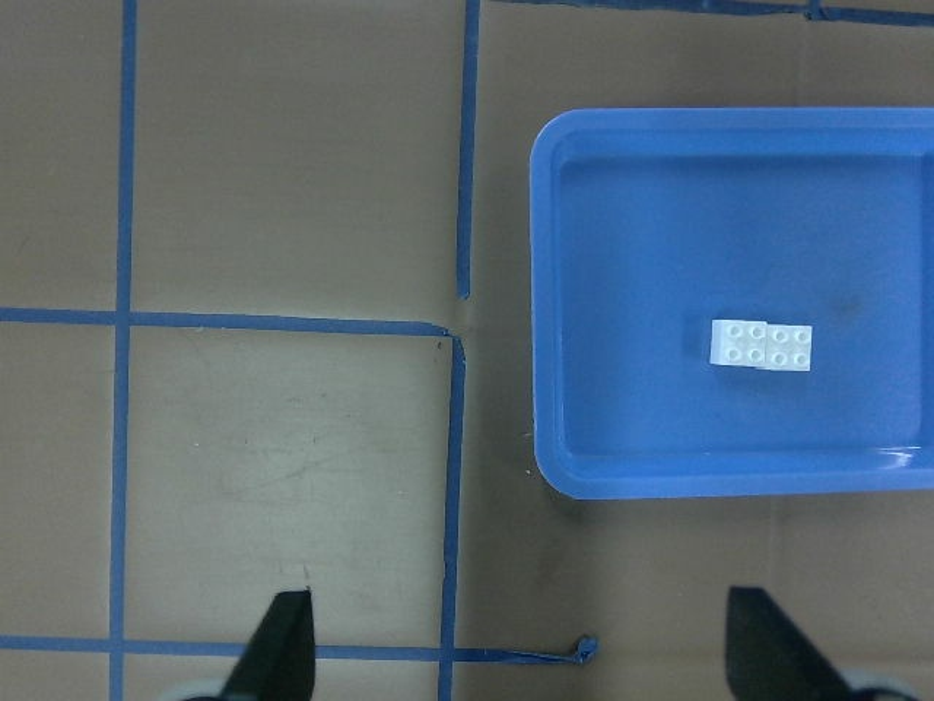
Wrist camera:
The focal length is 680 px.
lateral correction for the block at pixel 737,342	Right.
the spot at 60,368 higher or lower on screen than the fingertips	Higher.
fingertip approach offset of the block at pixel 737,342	32.3 centimetres.
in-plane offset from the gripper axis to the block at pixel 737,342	Right by 17.3 centimetres / up by 2.9 centimetres.
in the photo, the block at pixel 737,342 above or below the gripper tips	Above.
